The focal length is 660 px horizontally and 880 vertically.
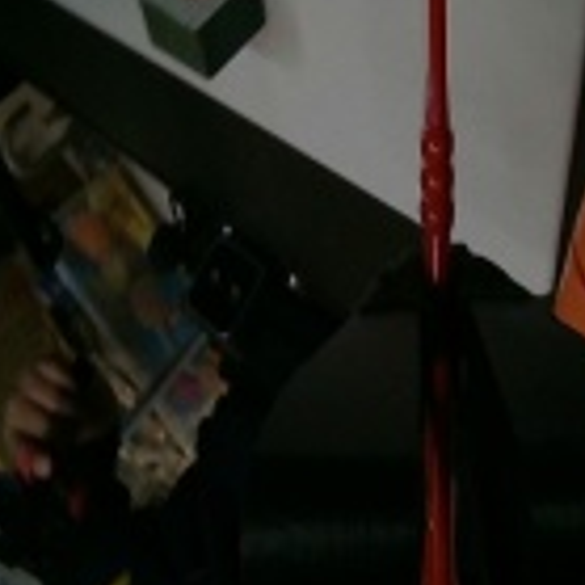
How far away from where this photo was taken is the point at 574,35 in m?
0.184

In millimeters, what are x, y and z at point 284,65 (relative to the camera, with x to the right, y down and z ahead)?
(-4, -77, 297)

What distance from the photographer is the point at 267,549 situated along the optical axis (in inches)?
2.91

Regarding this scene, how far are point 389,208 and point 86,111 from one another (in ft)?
0.955

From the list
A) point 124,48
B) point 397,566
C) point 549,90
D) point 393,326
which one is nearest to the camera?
point 397,566

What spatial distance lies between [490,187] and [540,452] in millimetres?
182

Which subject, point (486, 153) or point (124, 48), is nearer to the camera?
point (486, 153)

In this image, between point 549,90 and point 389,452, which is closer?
point 389,452

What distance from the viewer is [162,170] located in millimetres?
463

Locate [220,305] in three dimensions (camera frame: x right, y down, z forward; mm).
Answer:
(-43, 5, 420)

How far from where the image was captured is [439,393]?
12.2cm

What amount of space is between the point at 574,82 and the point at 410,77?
2.66 inches

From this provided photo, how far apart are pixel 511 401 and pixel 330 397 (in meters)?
0.023

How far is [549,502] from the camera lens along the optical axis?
0.070 metres

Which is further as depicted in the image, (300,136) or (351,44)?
(300,136)

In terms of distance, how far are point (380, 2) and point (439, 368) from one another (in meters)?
0.143

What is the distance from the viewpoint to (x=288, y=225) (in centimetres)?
38.0

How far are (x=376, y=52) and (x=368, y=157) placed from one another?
0.155 ft

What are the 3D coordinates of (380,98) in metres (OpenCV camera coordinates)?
(0.036, -0.059, 0.262)

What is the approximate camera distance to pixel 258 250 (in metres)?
0.422

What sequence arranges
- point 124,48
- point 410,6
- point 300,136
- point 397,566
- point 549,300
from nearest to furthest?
1. point 397,566
2. point 410,6
3. point 549,300
4. point 300,136
5. point 124,48

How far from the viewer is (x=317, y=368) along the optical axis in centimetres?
9.6

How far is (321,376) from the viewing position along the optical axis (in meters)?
0.093
